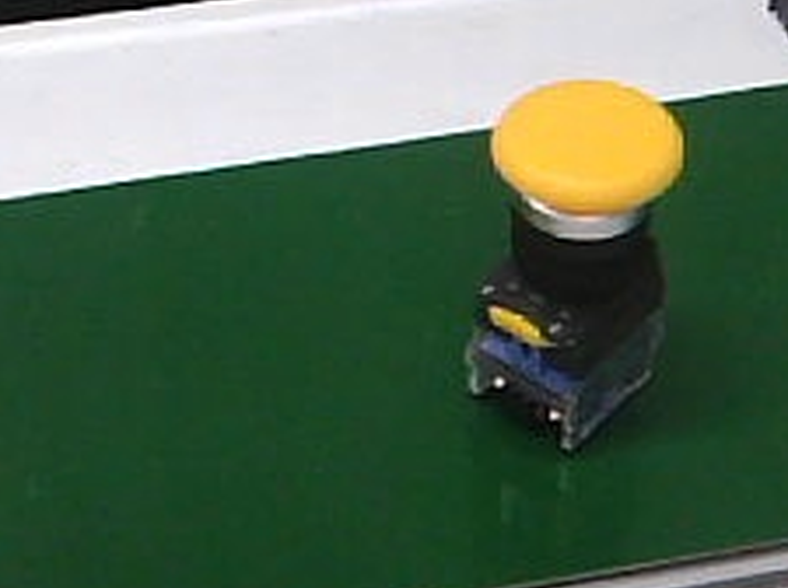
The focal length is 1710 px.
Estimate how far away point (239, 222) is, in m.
0.43
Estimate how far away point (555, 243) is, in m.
0.34
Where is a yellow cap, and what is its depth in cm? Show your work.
Location: (586, 148)
Edge pixels: (492, 148), (681, 148)
Size in the image = 681 - 492 = 189 px
Physical size: about 3.6 cm
Distance = focal length * physical size / size in the image = 1710 * 3.6 / 189 = 32.6 cm
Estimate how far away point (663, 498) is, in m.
0.37
